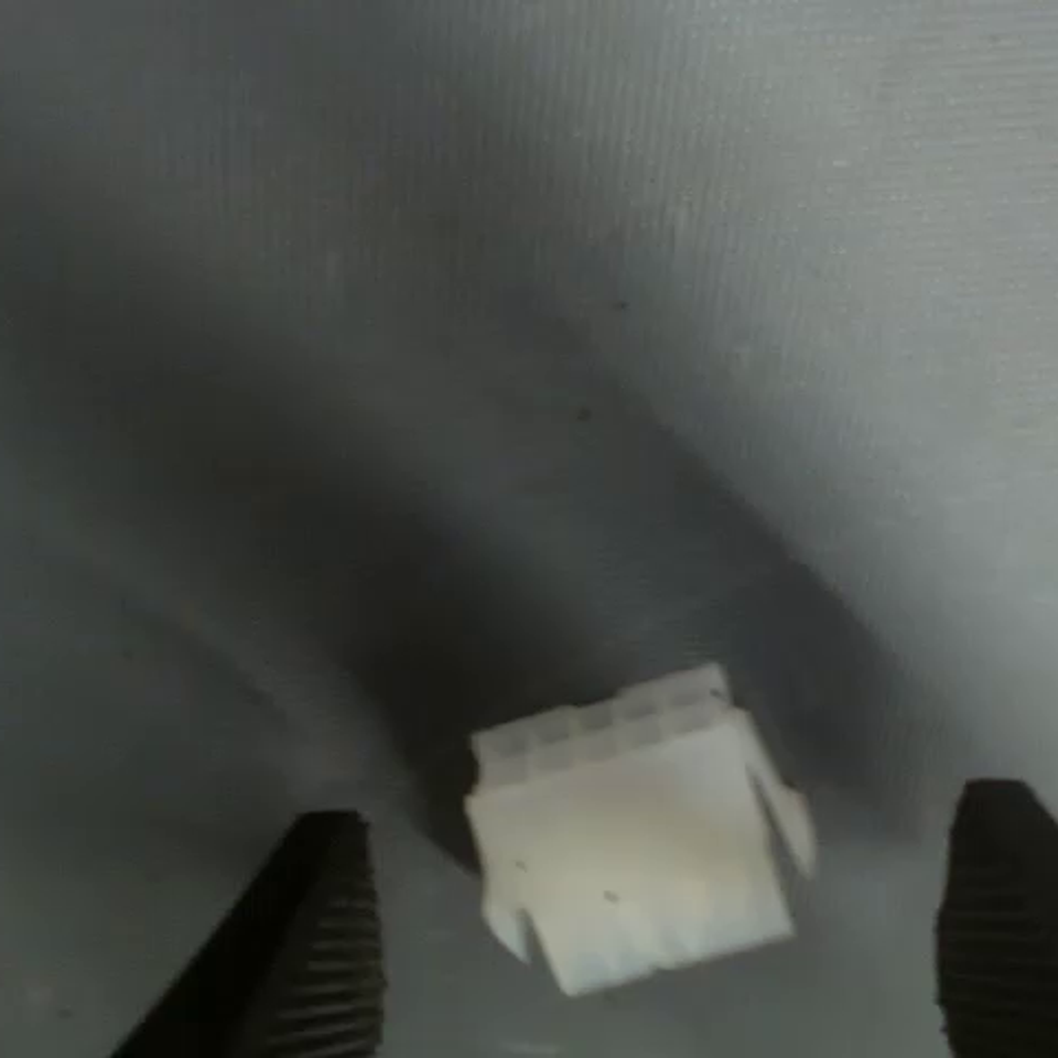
Give your best guess for how wide the white terminal located at <616, 816> is. 3.0 centimeters
What distance is the white terminal located at <616, 816> from the camera at? 12.1 centimeters
